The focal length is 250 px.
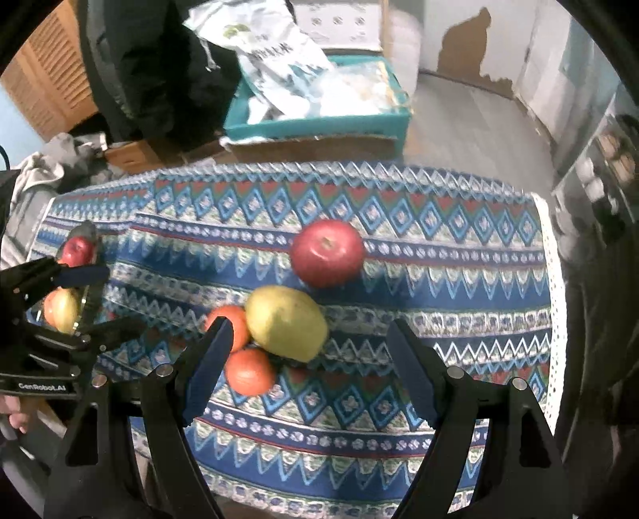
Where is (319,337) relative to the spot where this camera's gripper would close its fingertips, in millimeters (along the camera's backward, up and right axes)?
(-68, -29, 8)

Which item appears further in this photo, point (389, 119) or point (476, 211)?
point (389, 119)

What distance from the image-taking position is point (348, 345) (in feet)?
0.755

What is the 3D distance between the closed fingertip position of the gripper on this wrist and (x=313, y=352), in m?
0.079

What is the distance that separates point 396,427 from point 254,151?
501 mm

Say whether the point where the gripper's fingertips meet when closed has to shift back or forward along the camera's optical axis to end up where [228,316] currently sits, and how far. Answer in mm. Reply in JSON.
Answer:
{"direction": "forward", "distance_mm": 81}

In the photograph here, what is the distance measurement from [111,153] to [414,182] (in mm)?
1120

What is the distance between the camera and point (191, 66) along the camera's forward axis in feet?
1.373

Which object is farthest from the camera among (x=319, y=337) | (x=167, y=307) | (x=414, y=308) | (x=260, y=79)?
(x=260, y=79)

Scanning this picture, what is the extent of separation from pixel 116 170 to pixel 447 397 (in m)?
1.222

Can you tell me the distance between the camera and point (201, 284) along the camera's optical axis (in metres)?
0.269

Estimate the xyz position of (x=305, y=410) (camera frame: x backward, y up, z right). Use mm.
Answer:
(-204, -145, -3)

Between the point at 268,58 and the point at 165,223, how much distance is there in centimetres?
35.6

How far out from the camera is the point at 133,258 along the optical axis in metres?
0.273

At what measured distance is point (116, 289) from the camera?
0.832ft

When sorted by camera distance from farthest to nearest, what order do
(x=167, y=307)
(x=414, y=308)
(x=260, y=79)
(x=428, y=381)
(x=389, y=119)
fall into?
(x=260, y=79) > (x=389, y=119) > (x=167, y=307) > (x=414, y=308) > (x=428, y=381)

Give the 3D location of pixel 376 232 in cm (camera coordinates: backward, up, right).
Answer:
(-26.8, 2.9, 7.6)

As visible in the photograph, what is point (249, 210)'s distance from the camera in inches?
11.52

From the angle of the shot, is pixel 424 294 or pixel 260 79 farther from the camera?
pixel 260 79

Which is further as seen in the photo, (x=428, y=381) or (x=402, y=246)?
(x=402, y=246)

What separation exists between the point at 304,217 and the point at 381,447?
0.260 m

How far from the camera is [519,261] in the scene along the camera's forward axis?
0.216 meters

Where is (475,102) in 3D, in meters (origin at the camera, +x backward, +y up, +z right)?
(-0.905, 0.842, 0.900)

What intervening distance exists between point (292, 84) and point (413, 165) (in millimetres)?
303

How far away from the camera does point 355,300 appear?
0.247m

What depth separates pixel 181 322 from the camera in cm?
25.1

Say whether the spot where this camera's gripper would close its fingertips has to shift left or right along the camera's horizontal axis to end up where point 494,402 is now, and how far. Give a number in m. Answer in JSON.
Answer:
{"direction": "right", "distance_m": 0.061}
